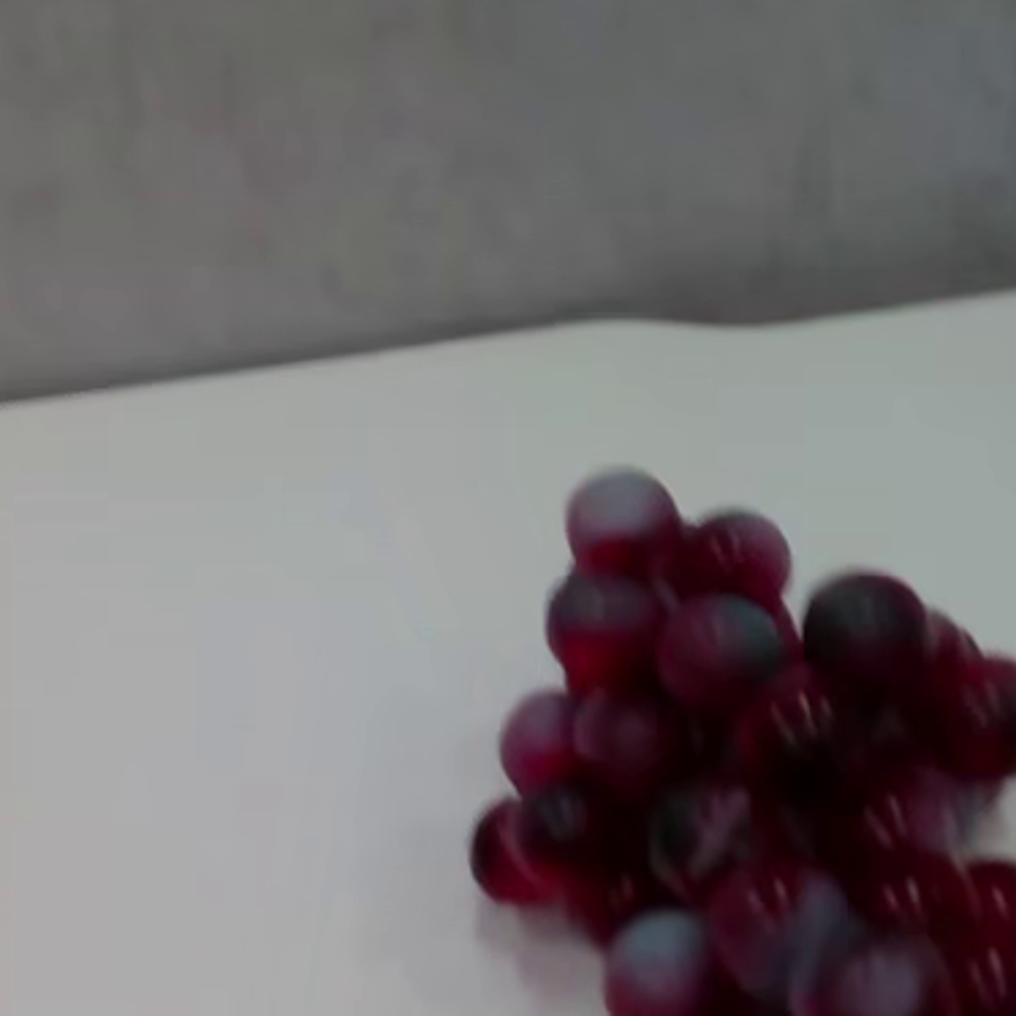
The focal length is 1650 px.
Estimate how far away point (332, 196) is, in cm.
48.4
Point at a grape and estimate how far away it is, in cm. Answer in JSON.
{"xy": [539, 756], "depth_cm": 25.0}
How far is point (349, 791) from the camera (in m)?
0.304
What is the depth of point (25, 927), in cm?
28.2
